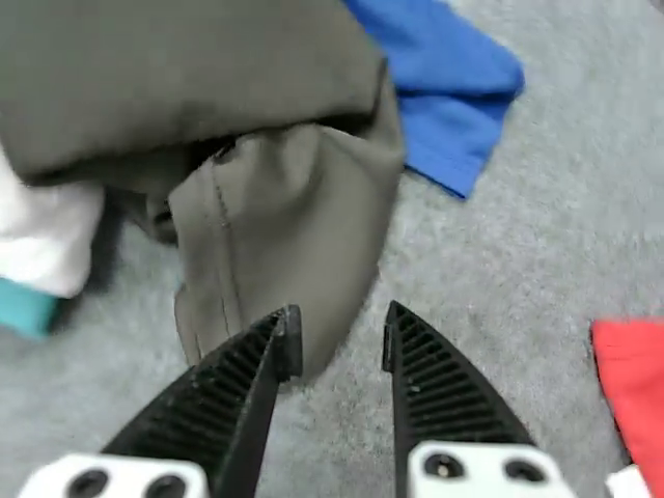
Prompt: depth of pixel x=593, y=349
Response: 21.9 cm

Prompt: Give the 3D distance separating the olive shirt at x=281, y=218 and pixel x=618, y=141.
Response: 20.5 cm

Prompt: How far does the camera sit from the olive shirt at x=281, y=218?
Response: 16.8 cm

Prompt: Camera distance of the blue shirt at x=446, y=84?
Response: 22.9 cm

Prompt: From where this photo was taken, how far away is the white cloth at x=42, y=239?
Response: 15.4 cm

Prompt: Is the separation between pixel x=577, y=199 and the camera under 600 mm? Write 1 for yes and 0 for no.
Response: 1

